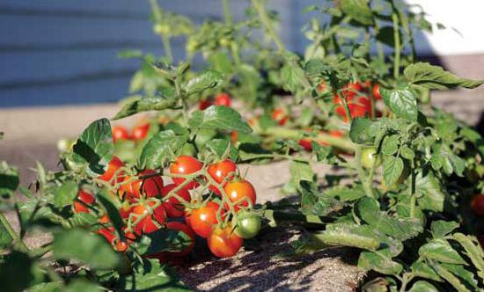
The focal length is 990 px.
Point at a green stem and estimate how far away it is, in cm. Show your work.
Position in the image: (319, 137)
Edges: (265, 129), (354, 145)
Apparent size = sqrt((354 - 265)**2 + (145 - 129)**2) = 90 px
True size ~ 11.2 cm
Depth = focal length * true size / apparent size = 990 * 11.2 / 90 = 123.2 cm
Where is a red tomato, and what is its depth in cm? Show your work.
Position in the image: (147, 186)
Edges: (121, 192), (162, 180)
Apparent size = sqrt((162 - 121)**2 + (192 - 180)**2) = 43 px
True size ~ 3.3 cm
Depth = focal length * true size / apparent size = 990 * 3.3 / 43 = 76.0 cm
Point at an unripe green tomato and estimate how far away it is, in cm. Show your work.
Position in the image: (246, 224)
Edges: (233, 217), (258, 231)
Apparent size = sqrt((258 - 233)**2 + (231 - 217)**2) = 29 px
True size ~ 2.2 cm
Depth = focal length * true size / apparent size = 990 * 2.2 / 29 = 75.1 cm
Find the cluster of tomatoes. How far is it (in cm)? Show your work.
Position in the image: (180, 205)
Edges: (75, 201), (260, 217)
Apparent size = sqrt((260 - 75)**2 + (217 - 201)**2) = 186 px
True size ~ 14.7 cm
Depth = focal length * true size / apparent size = 990 * 14.7 / 186 = 78.2 cm
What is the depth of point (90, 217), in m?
0.73
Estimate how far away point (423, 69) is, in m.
0.78
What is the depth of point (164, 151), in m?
0.82
